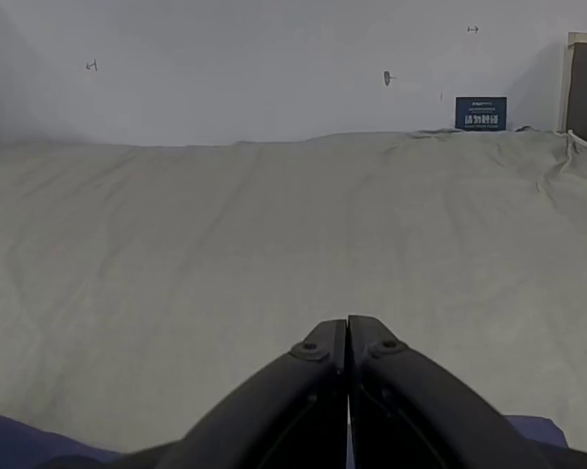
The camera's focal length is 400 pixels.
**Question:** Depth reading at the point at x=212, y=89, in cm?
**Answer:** Approximately 117.1 centimeters

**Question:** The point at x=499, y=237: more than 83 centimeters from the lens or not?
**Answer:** No

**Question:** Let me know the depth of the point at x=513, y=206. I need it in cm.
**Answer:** Approximately 63.2 centimeters

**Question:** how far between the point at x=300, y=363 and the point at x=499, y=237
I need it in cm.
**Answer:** Approximately 55.5 centimeters

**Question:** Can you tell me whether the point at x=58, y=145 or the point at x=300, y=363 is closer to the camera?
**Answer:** The point at x=300, y=363

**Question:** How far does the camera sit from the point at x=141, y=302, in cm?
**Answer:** Approximately 48.9 centimeters

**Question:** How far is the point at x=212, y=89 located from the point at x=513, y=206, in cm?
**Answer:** Approximately 93.1 centimeters

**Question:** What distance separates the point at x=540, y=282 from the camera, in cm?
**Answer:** Approximately 44.7 centimeters

